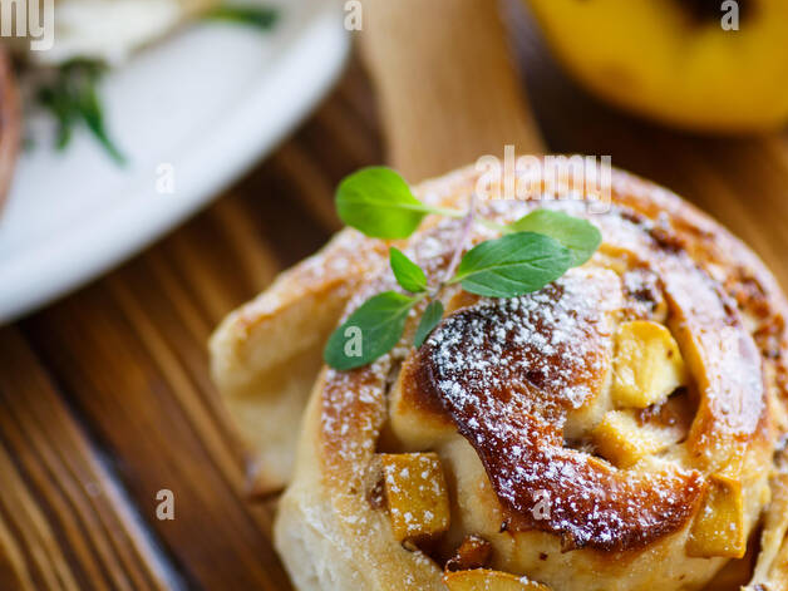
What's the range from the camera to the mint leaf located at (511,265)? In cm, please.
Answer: roughly 34.5 cm
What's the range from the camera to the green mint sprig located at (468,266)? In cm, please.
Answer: roughly 34.8 cm
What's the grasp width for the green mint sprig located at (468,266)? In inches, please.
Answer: roughly 1.0 in
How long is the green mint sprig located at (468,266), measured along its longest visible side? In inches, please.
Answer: roughly 1.8 in
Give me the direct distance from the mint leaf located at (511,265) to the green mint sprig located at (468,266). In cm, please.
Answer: roughly 0.8 cm
